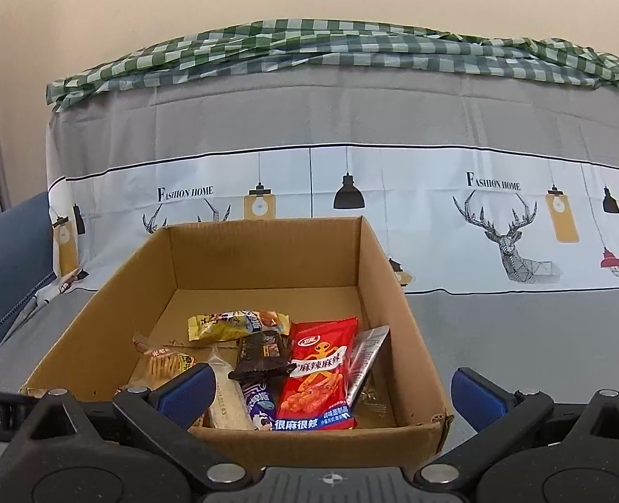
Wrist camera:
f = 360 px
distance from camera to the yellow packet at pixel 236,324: 39 centimeters
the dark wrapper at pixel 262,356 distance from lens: 31 centimeters
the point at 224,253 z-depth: 49 centimeters
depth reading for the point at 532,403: 7 centimeters
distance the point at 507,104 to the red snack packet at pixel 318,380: 71 centimeters
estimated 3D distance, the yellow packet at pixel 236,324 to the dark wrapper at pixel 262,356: 9 centimeters
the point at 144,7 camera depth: 72 centimeters
